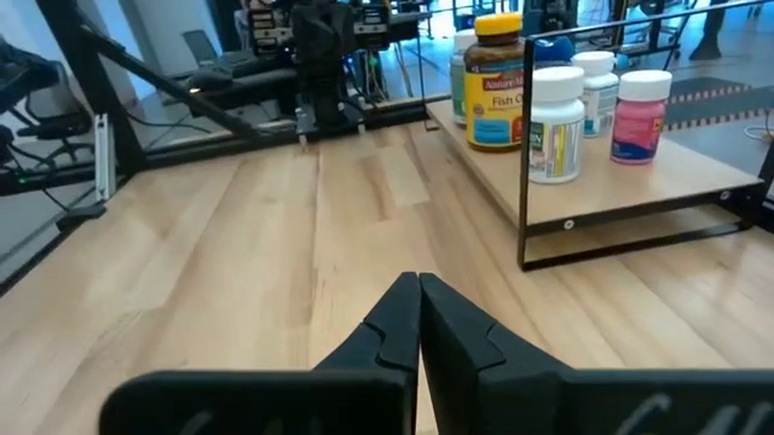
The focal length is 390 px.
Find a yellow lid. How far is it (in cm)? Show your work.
Position in the image: (501, 23)
Endpoints: (474, 27), (521, 21)
Size in the image = sqrt((521 - 474)^2 + (27 - 21)^2) = 47 px
Real size: about 4.5 cm
Depth = focal length * real size / size in the image = 390 * 4.5 / 47 = 37.3 cm
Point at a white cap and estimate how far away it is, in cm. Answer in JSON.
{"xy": [646, 85], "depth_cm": 32.8}
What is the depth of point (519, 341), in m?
0.07
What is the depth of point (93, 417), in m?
0.26
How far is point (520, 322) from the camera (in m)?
0.28
